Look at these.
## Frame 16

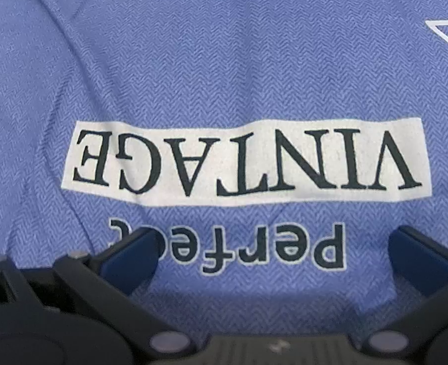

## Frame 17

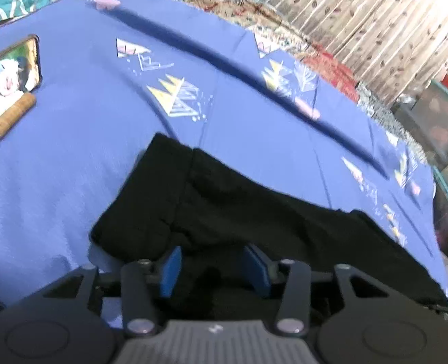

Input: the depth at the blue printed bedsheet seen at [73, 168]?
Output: 215 mm.
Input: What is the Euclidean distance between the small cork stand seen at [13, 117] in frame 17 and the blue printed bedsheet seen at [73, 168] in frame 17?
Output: 110 mm.
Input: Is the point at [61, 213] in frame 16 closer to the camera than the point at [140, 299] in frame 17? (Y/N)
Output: N.
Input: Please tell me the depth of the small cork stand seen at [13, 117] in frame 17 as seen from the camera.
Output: 205 mm.
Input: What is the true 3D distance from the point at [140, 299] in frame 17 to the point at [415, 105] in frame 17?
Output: 1734 mm.
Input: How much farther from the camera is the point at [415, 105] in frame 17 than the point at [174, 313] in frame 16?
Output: 1050 mm.
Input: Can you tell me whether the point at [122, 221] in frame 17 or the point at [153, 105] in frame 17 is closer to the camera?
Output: The point at [122, 221] in frame 17.
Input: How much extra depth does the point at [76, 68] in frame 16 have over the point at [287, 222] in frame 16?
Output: 44 mm.
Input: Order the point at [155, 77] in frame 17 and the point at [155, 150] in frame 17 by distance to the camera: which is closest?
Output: The point at [155, 150] in frame 17.
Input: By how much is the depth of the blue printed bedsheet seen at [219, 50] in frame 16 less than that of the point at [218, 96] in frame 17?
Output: 296 mm.
